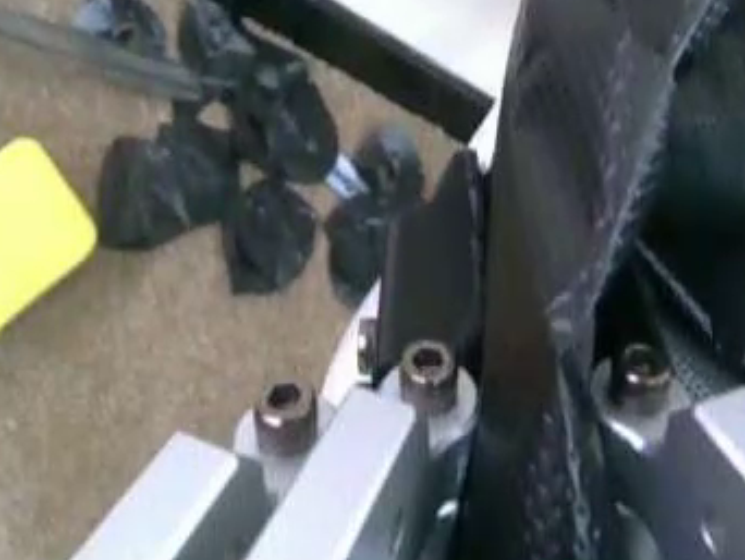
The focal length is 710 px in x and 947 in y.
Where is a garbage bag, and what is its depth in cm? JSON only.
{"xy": [168, 186], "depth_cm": 49.5}
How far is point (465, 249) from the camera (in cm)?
11.3
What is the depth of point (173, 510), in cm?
7.2
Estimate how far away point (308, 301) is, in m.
0.535
